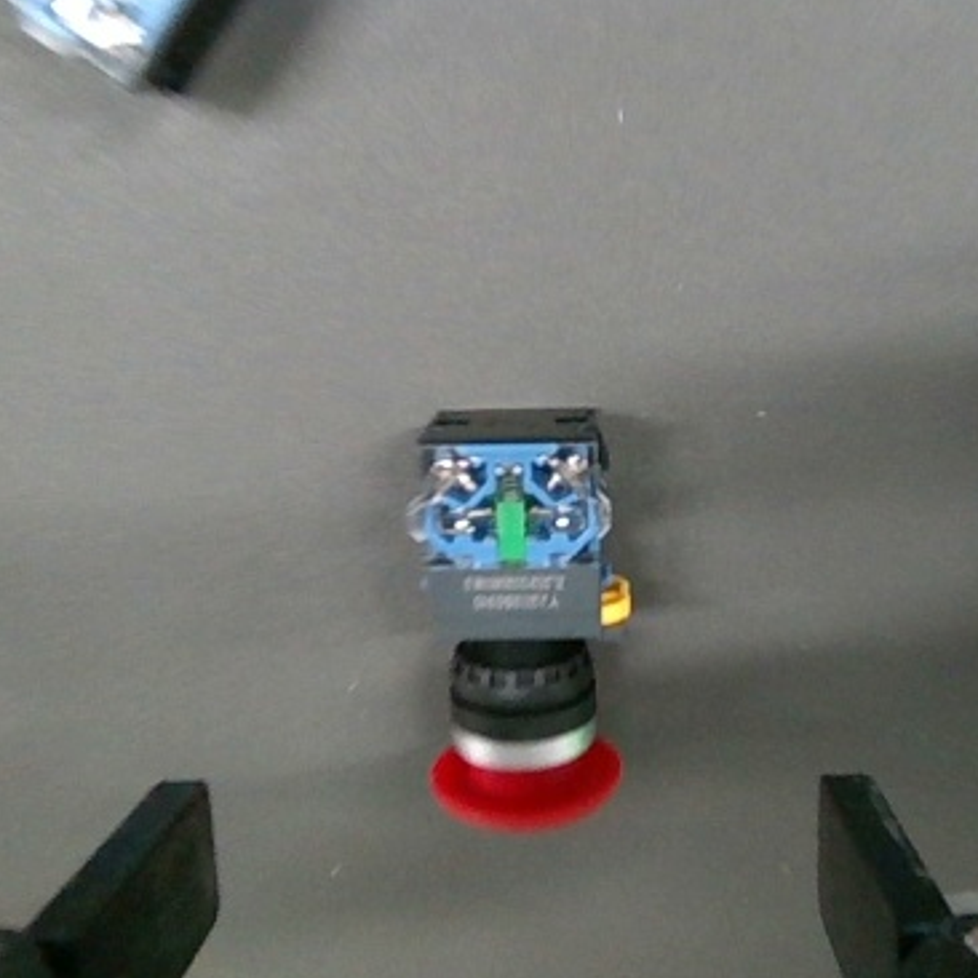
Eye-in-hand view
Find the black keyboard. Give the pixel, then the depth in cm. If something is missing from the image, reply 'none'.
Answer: none
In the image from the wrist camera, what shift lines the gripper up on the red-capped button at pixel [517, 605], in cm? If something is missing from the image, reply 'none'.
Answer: 0.3 to the left and 3.1 up
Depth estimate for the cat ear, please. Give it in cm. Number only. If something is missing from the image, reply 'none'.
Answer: none
